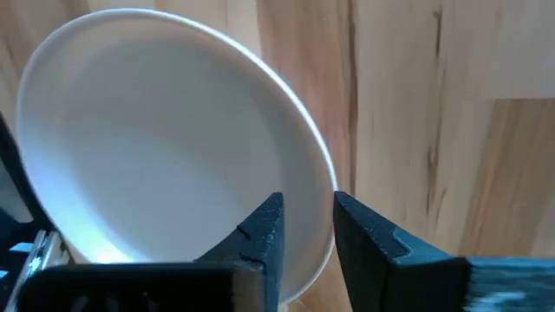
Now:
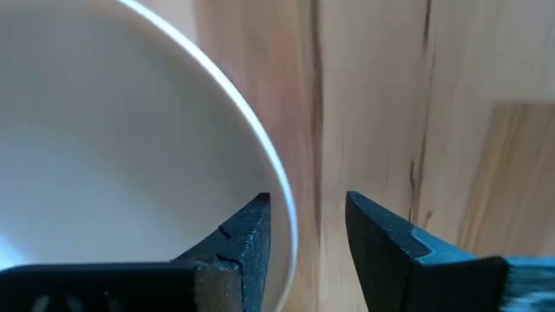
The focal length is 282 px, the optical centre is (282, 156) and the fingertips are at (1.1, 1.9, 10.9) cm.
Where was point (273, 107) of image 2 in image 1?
[319, 105]
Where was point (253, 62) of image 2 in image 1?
[304, 69]
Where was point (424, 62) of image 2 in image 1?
[437, 68]
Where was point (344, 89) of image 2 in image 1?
[374, 91]
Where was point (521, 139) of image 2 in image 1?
[518, 127]
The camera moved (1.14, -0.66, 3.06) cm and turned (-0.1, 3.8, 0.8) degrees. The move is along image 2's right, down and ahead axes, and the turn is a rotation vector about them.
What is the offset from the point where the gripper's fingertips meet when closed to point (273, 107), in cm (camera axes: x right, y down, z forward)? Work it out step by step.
In image 1: (319, 105)
Lens distortion: small
Without the rotation = (319, 105) rotated by (0.1, -3.8, -0.8) degrees = (299, 104)
Shift in x = 299 − 273 = 26 px
Pixels from centre = 299 − 282 = 17 px
Depth = (focal length × move right − pixels from centre × move ahead) / shift = (282 × 1.14 − 17 × 3.06) / 26 = (321.48 − 52.02) / 26 = 269.46 / 26 = 10.4 cm
Right of the camera = (x − centre x) × depth / focal length = (273 − 282) × 10.4 / 282 = -0.3 cm
Down from the camera = (y − centre y) × depth / focal length = (107 − 156) × 10.4 / 282 = -1.8 cm
Offset = (right, down, depth) − fingertips = (-0.3, -1.8, 10.4) − (1.1, 1.9, 10.9) = (-1.4, -3.7, -0.5) cm
Between the fingers? no
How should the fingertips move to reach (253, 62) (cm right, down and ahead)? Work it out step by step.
In image 1: (304, 69)
Lens distortion: small
Without the rotation = (304, 69) rotated by (0.1, -3.8, -0.8) degrees = (284, 69)
Shift in x = 284 − 253 = 31 px
Pixels from centre = 284 − 282 = 2 px
Depth = (focal length × move right − pixels from centre × move ahead) / shift = (282 × 1.14 − 2 × 3.06) / 31 = (321.48 − 6.12) / 31 = 315.36 / 31 = 10.2 cm
Right of the camera = (x − centre x) × depth / focal length = (253 − 282) × 10.2 / 282 = -1.0 cm
Down from the camera = (y − centre y) × depth / focal length = (62 − 156) × 10.2 / 282 = -3.4 cm
Offset = (right, down, depth) − fingertips = (-1.0, -3.4, 10.2) − (1.1, 1.9, 10.9) = (-2.1, -5.3, -0.7) cm
Between the fingers? no
